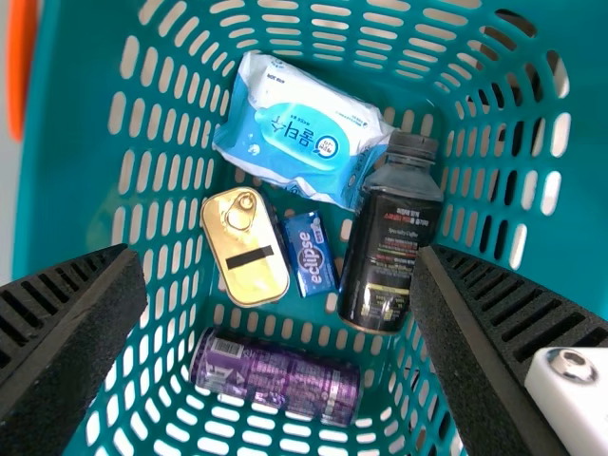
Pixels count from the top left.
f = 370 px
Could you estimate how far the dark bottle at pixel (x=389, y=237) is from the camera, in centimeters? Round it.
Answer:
Roughly 29cm
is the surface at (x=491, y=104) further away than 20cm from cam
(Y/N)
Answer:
Y
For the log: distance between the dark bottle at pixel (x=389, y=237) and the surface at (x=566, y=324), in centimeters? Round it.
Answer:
Roughly 21cm
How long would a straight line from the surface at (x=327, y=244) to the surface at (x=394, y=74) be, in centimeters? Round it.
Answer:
Roughly 16cm
